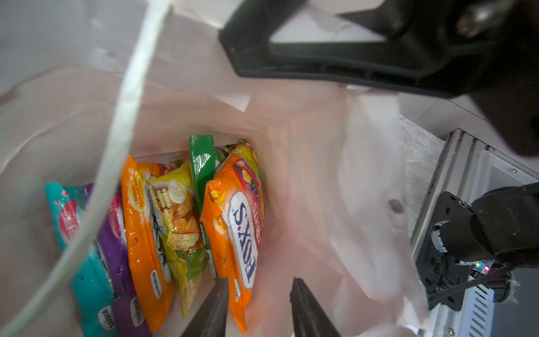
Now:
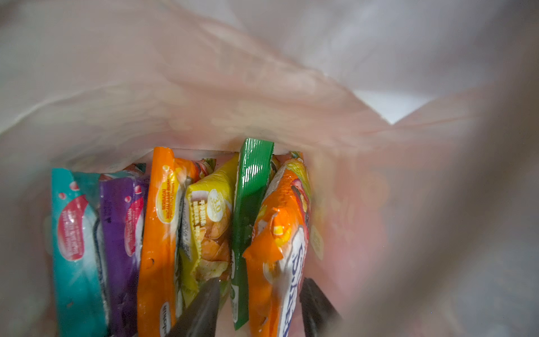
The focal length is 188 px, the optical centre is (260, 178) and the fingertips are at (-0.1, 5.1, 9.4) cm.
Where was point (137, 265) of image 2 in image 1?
[125, 244]
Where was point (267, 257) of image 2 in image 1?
[212, 214]
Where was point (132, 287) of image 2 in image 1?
[124, 260]
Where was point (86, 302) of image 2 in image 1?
[93, 275]
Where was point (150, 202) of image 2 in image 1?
[124, 197]
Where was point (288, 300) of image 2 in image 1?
[240, 244]
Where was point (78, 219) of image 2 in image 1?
[73, 216]
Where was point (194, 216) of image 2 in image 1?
[159, 201]
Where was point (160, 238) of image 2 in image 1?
[138, 222]
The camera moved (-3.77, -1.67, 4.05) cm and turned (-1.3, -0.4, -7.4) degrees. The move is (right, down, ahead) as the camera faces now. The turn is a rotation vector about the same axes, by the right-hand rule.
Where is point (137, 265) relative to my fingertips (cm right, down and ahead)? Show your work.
In image 1: (125, 244)
Lens distortion: small
With the camera's turn undone = (125, 244) rotated by (1.3, 0.4, 7.4) degrees = (121, 221)
Disparity in y = 221 - 265 = -44 px
Pixels from centre = 221 - 178 = 43 px
Depth = (focal length * move down - pixels from centre * move ahead) / disparity = (188 * (-1.67) - 43 * 4.05) / (-44) = (-313.96 - 174.15) / (-44) = -488.11 / (-44) = 11.1 cm
Right of the camera ~ -7.3 cm
Down from the camera ~ 4.7 cm
From the fingertips = (right, down, depth) - fingertips = (-7.3, 4.7, 11.1) - (-0.1, 5.1, 9.4) = (-7.2, -0.4, 1.7) cm
Between the fingers? no
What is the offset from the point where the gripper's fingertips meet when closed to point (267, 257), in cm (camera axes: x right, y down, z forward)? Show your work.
In image 1: (212, 214)
Lens distortion: small
With the camera's turn undone = (212, 214) rotated by (1.3, 0.4, 7.4) degrees = (210, 203)
Disparity in x = 210 - 267 = -57 px
Pixels from centre = 210 - 260 = -50 px
Depth = (focal length * move right - pixels from centre * move ahead) / disparity = (188 * (-3.77) - (-50) * 4.05) / (-57) = (-708.76 - (-202.5)) / (-57) = -506.26 / (-57) = 8.9 cm
Right of the camera ~ 0.3 cm
Down from the camera ~ 3.5 cm
From the fingertips = (right, down, depth) - fingertips = (0.3, 3.5, 8.9) - (-0.1, 5.1, 9.4) = (0.4, -1.6, -0.5) cm
Between the fingers? maybe
